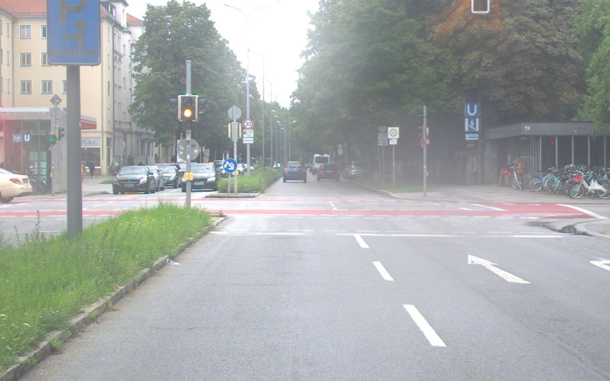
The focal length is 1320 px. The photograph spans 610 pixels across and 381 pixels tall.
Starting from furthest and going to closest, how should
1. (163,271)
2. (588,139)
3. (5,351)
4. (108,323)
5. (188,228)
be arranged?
(588,139) → (188,228) → (163,271) → (108,323) → (5,351)

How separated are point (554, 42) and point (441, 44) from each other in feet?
23.0

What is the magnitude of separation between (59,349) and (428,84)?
61.5 meters

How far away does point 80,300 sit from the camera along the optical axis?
11.6 meters

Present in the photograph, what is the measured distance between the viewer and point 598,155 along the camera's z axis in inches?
2336

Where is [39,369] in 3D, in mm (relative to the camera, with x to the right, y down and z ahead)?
(-1804, 1210, 8973)

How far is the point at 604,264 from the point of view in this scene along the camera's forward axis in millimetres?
20116

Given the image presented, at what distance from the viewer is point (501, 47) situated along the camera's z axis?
70840 millimetres

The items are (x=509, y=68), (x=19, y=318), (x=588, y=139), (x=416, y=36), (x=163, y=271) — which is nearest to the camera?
(x=19, y=318)

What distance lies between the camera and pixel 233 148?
5365 centimetres

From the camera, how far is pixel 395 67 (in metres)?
71.9

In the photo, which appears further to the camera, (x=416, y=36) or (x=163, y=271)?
(x=416, y=36)

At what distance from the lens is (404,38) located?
7124cm

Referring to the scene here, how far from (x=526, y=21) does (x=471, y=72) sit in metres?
4.73

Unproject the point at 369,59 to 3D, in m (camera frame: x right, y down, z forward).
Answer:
(3.52, -7.10, 72.17)

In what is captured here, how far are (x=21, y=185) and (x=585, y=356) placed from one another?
39.8 meters

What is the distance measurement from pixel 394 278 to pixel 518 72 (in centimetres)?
5404

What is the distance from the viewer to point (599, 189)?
5168cm

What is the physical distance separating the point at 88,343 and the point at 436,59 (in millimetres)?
63558

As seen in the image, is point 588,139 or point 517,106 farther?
point 517,106

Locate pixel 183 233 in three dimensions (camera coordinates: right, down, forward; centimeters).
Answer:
(-197, 69, 2144)

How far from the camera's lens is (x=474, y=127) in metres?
78.7
